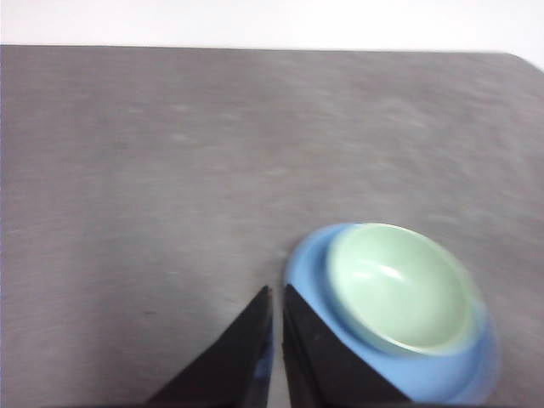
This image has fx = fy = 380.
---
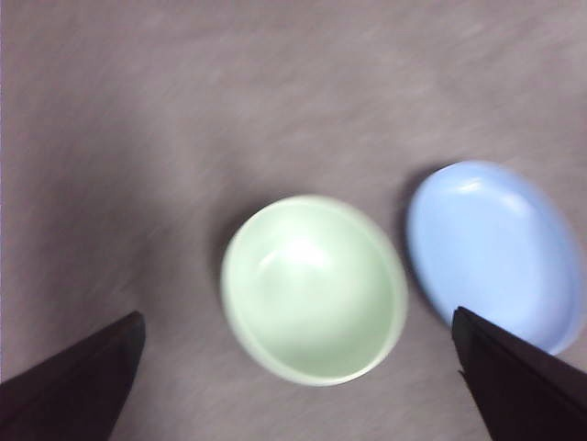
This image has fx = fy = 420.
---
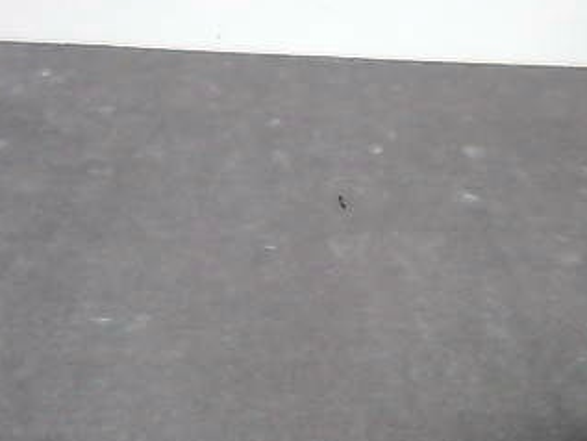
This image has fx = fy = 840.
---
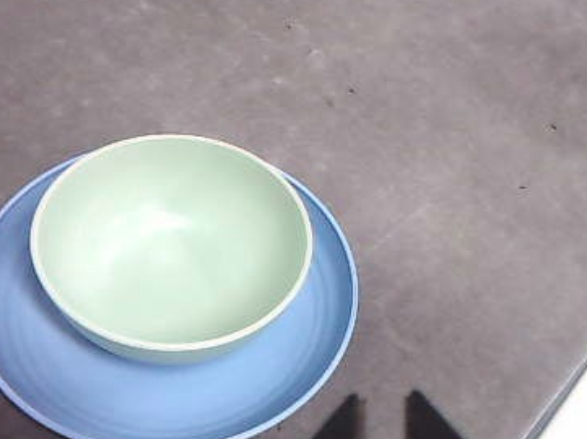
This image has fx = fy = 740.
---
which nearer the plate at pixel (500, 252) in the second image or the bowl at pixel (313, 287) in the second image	the bowl
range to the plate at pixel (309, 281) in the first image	40.5 centimetres
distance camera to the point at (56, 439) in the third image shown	29.8 centimetres
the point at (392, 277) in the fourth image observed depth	45.7 centimetres
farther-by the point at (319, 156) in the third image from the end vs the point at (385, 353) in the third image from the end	11.1 centimetres
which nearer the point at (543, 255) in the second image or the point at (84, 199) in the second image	the point at (84, 199) in the second image
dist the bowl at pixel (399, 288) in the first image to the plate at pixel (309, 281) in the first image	10.1 centimetres
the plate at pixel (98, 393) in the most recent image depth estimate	38.5 centimetres
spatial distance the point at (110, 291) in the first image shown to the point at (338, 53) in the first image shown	70.8 centimetres
